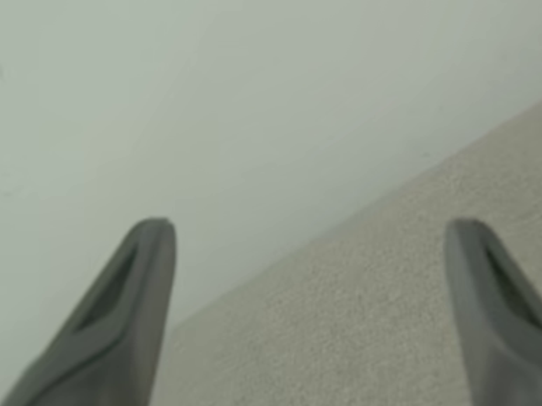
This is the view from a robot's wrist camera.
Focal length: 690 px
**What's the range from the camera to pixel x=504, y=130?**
43.5 centimeters.

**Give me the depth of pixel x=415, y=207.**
43.2 centimeters.

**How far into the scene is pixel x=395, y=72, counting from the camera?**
59.8 centimeters.

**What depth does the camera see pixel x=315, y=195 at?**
67.7 centimeters.

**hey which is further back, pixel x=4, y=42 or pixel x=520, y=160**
Pixel x=4, y=42.

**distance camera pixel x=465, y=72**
58.8 centimeters.

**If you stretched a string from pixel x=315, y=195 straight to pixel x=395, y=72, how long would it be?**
14.9 centimeters.

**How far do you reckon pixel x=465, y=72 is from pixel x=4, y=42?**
42.1 centimeters.

